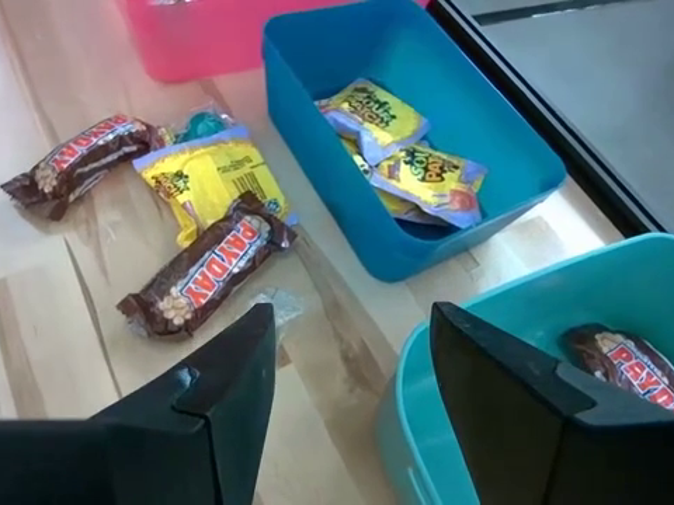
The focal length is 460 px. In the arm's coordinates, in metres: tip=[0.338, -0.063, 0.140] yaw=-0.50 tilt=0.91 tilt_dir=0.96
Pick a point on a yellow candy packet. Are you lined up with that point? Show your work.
Yellow candy packet: pixel (372, 118)
Spot straight below the gripper: (303, 434)
Gap right in the picture ~ 0.043 m
Gap up in the picture ~ 0.214 m
Picture right, in the arm's axes = (cos(yaw), sin(yaw)) = (cos(-0.50), sin(-0.50)) = (0.878, -0.479)
Picture up, in the arm's axes = (-sin(yaw), cos(yaw)) = (0.479, 0.878)
Move = gap right * picture right + gap up * picture up = 0.043 * (0.878, -0.479) + 0.214 * (0.479, 0.878) = (0.140, 0.167) m
Target = tip + move = (0.338, -0.063) + (0.140, 0.167) = (0.478, 0.104) m
Length of the move = sqrt(0.140**2 + 0.167**2) = 0.218 m
Lined up (within 0.02 m)? 0.218 >= 0.02, so no
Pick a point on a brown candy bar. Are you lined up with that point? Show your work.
Brown candy bar: pixel (181, 295)
Spot straight below the gripper: (303, 434)
Gap right in the picture ~ -0.068 m
Gap up in the picture ~ 0.062 m
Picture right, in the arm's axes = (cos(yaw), sin(yaw)) = (cos(-0.50), sin(-0.50)) = (0.878, -0.479)
Picture up, in the arm's axes = (-sin(yaw), cos(yaw)) = (0.479, 0.878)
Move = gap right * picture right + gap up * picture up = -0.068 * (0.878, -0.479) + 0.062 * (0.479, 0.878) = (-0.030, 0.087) m
Target = tip + move = (0.338, -0.063) + (-0.030, 0.087) = (0.308, 0.024) m
Length of the move = sqrt((-0.030)**2 + 0.087**2) = 0.092 m
Lined up (within 0.02 m)? 0.092 >= 0.02, so no
